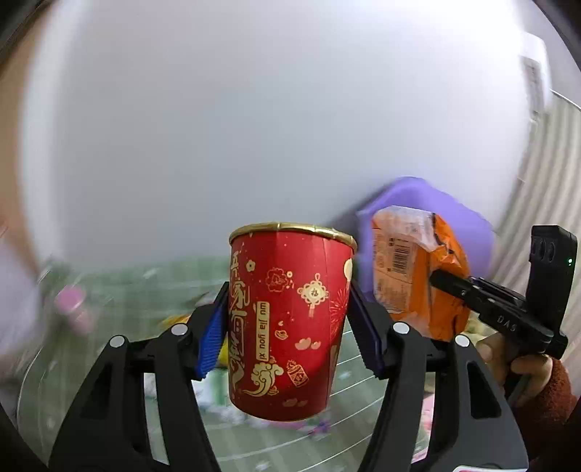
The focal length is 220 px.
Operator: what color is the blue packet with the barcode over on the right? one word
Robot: Orange
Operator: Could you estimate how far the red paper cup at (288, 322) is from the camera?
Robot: 3.4 inches.
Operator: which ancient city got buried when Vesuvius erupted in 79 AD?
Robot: Pompeii was buried by the eruption of Vesuvius in 79 AD.
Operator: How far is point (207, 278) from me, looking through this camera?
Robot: 15.1 inches.
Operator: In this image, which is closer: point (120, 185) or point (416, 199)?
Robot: Point (120, 185).
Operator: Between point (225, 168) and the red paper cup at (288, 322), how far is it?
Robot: 12.3 inches.
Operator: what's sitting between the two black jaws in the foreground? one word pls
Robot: Cup
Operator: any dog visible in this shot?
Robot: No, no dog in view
